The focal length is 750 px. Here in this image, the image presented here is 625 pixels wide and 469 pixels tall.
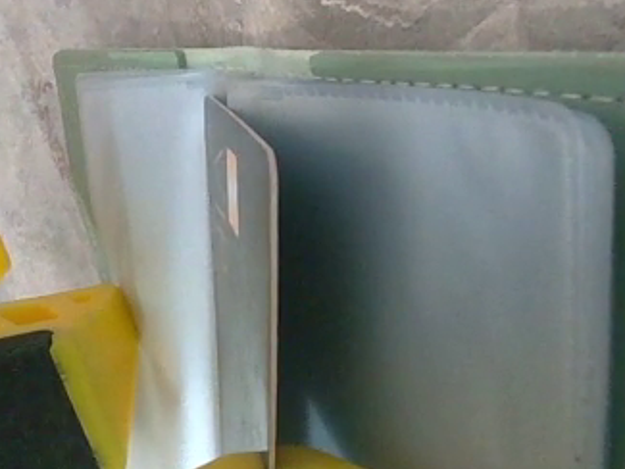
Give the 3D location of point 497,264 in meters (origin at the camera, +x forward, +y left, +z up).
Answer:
(0.073, -0.017, -0.003)

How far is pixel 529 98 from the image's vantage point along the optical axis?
0.226 ft

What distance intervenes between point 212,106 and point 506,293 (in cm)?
6.3

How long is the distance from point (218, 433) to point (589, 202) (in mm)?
90

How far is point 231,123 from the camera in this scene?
0.106 meters

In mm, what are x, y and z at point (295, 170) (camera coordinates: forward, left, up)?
(101, 2, 9)

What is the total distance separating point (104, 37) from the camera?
0.578ft

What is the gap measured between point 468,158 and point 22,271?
9.99 inches

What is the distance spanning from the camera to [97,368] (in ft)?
0.463

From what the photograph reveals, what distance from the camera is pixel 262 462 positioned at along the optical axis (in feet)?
0.287

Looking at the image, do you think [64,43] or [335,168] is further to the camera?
[64,43]

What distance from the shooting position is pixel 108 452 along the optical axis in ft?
0.465

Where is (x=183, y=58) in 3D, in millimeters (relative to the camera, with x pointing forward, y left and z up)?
(134, 23, 32)

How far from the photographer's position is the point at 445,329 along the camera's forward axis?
0.081 meters

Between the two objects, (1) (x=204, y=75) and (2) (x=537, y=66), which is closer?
(2) (x=537, y=66)

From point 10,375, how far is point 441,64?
0.089m

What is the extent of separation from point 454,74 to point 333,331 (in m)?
0.037

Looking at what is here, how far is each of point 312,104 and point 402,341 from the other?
0.105ft

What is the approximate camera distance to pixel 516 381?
0.073 meters

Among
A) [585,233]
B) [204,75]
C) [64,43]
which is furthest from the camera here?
[64,43]

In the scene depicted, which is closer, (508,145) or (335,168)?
(508,145)

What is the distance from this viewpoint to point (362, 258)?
0.091 meters

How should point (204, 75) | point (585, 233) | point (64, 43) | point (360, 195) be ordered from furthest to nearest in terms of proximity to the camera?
1. point (64, 43)
2. point (204, 75)
3. point (360, 195)
4. point (585, 233)
